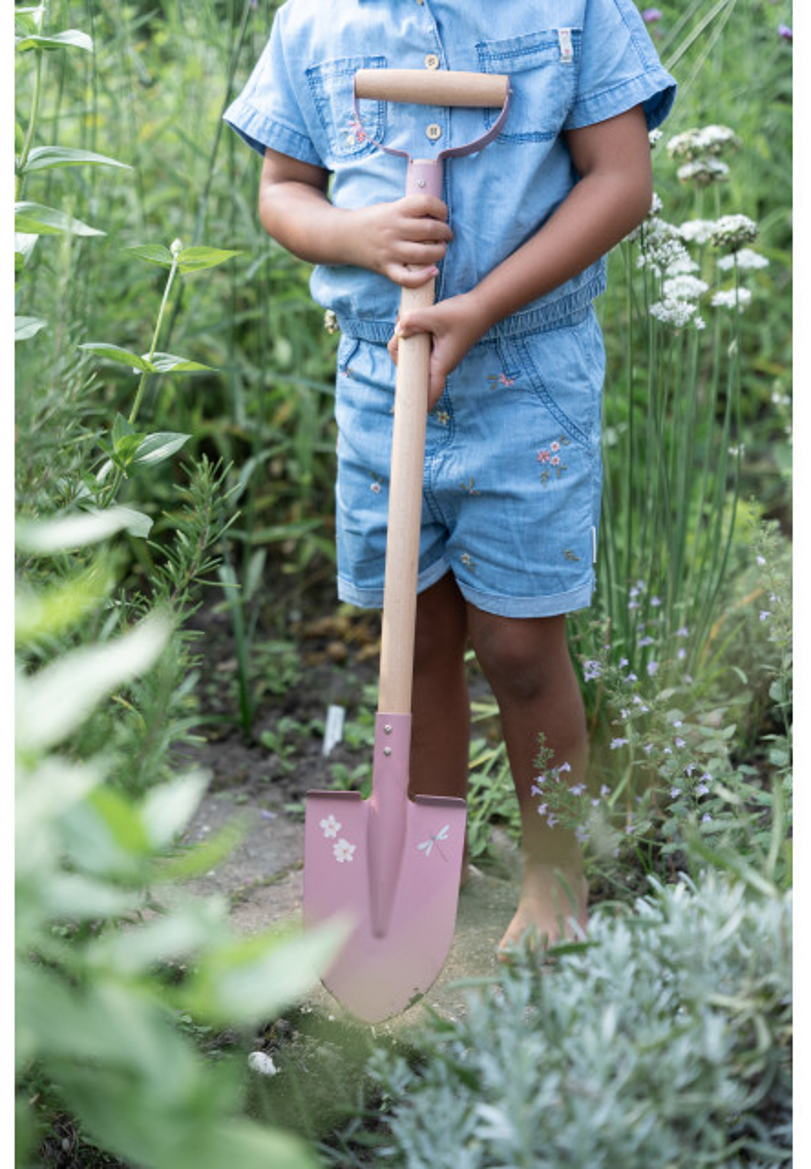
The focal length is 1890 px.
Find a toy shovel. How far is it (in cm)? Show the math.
Position in the image: (399, 830)
Opposite edges: (377, 1020), (435, 77)
Apparent size = sqrt((435 - 377)^2 + (1020 - 77)^2) = 945 px
Actual size ≈ 68.4 cm
Distance = focal length * actual size / apparent size = 1890 * 68.4 / 945 = 136.8 cm
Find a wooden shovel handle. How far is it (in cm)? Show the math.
Position in the image: (404, 510)
Opposite edges: (393, 711), (419, 287)
Apparent size = sqrt((419 - 393)^2 + (711 - 287)^2) = 425 px
Actual size ≈ 30.8 cm
Distance = focal length * actual size / apparent size = 1890 * 30.8 / 425 = 137.0 cm
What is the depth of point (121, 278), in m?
2.064
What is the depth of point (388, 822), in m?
1.380
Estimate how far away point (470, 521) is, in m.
1.465
